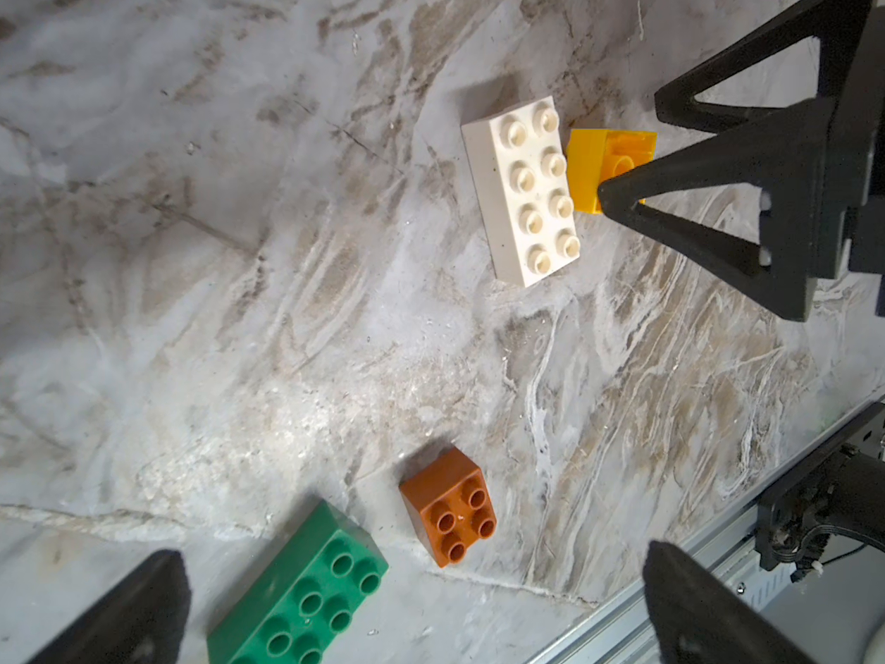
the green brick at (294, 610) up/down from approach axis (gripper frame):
0.085 meters down
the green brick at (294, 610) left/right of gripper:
left
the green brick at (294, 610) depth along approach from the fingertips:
0.045 meters
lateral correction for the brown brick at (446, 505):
right
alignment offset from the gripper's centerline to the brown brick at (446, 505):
0.013 meters right / 0.072 meters down
